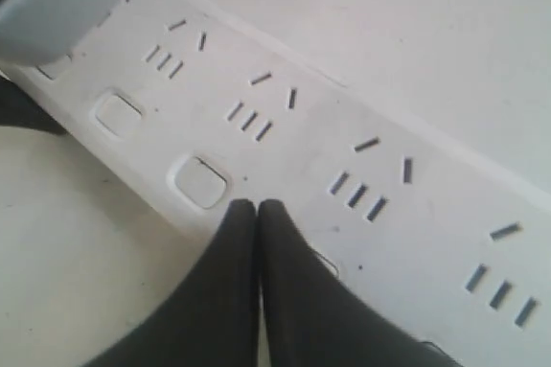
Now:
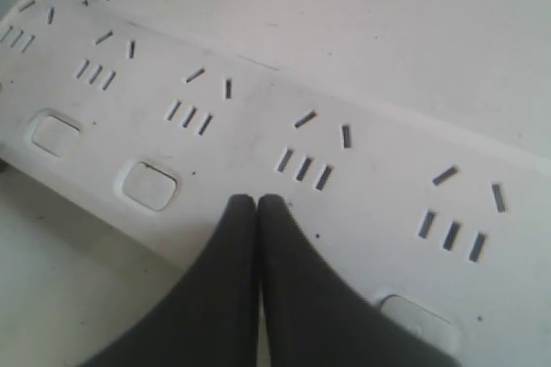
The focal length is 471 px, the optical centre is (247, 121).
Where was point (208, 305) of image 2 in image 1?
on the gripper
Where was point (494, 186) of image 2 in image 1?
out of view
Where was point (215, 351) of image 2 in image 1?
on the gripper
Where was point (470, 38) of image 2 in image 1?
out of view
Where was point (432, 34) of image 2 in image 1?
[512, 38]
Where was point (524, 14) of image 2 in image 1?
out of view
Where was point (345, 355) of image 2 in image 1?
on the gripper
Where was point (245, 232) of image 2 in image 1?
on the gripper
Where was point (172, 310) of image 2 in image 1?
on the gripper
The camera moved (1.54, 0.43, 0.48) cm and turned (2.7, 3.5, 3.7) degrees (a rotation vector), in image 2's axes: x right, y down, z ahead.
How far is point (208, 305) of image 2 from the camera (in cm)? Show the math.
Match in image 1: it moves with the camera, so can't triangulate
Estimated depth ≈ 7.6 cm
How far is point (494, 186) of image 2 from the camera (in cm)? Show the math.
Match in image 1: out of view, so can't triangulate
Estimated depth ≈ 11.5 cm
